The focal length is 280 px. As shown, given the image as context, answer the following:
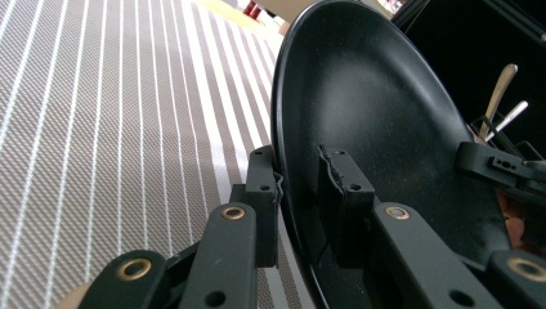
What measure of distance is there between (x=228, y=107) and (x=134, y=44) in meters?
0.092

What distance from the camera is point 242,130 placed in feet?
0.825

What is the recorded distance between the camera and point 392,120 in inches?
7.78

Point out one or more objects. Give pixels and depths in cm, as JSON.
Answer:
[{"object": "plate", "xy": [380, 121], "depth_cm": 19.2}]

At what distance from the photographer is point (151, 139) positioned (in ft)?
0.602

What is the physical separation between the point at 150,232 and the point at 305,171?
0.092 m

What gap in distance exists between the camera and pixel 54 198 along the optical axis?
0.130m

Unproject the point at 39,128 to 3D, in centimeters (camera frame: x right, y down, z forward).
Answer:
(-12.1, -1.3, 14.4)

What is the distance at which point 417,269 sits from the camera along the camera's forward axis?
0.166ft

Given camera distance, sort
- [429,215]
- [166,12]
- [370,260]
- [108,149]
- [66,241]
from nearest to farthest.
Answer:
[370,260] < [66,241] < [108,149] < [429,215] < [166,12]

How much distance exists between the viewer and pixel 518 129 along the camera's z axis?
1.093 m

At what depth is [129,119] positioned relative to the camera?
182 mm

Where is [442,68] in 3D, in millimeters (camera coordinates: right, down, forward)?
(834, -414, 1350)

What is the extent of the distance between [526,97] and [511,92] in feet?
0.171

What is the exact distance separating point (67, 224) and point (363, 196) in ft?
0.432

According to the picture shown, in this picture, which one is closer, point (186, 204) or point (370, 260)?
point (370, 260)

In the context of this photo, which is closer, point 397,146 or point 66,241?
point 66,241

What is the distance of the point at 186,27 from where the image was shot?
292mm
